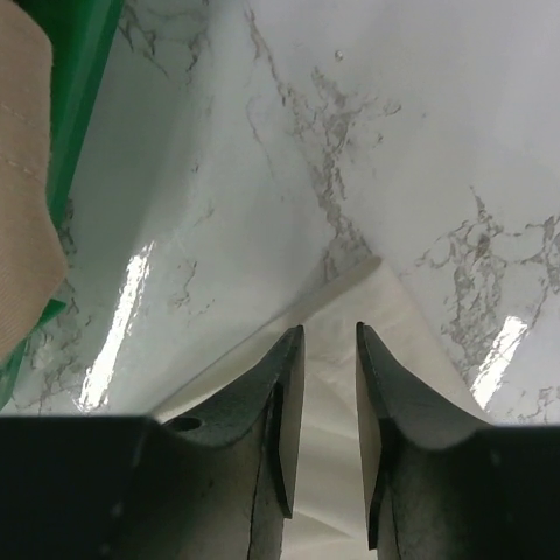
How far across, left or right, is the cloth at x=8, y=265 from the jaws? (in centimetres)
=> left: 5.9 cm
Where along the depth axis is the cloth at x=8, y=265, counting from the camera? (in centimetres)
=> ~8.4 cm
